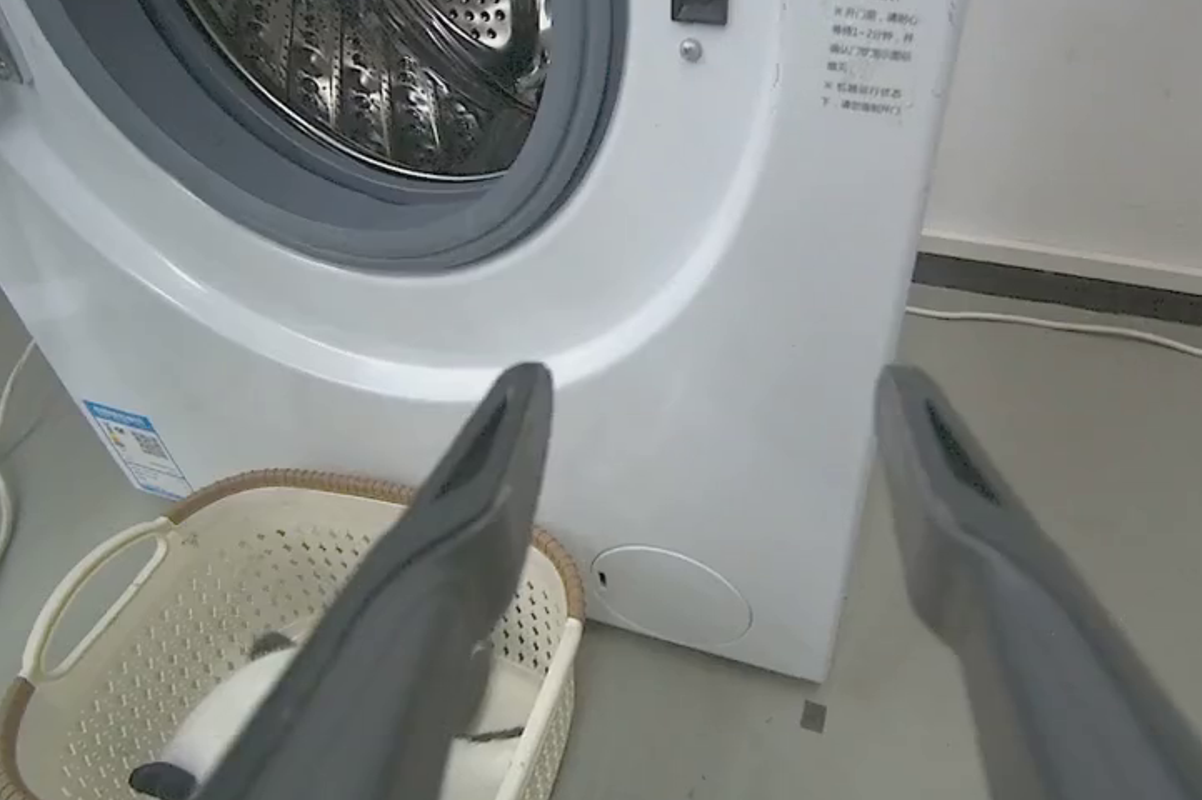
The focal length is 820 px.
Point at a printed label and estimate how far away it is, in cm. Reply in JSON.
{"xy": [874, 25], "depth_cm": 31.5}
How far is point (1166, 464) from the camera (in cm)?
79.2
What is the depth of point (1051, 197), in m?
0.874
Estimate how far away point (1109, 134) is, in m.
0.822
